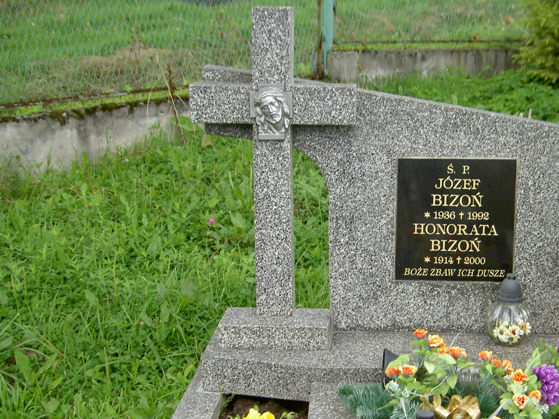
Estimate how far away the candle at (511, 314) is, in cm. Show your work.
Opposite edges: (507, 273), (516, 345)
Real size: about 20.8 cm
Size in pixels = sqrt((516 - 507)^2 + (345 - 273)^2) = 73 px
Focal length: about 940 px
Depth = focal length * real size / size in pixels = 940 * 20.8 / 73 = 267.8 cm
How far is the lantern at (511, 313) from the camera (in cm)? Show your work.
Opposite edges: (507, 273), (517, 344)
Real size: about 20.8 cm
Size in pixels = sqrt((517 - 507)^2 + (344 - 273)^2) = 72 px
Depth = focal length * real size / size in pixels = 940 * 20.8 / 72 = 271.6 cm
